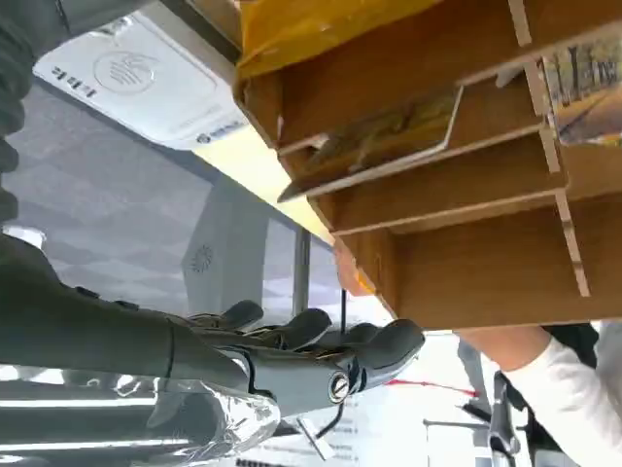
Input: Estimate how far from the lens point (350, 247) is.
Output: Approximately 221 mm.
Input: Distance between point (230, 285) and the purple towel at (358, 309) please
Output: I can't find the purple towel in this picture.
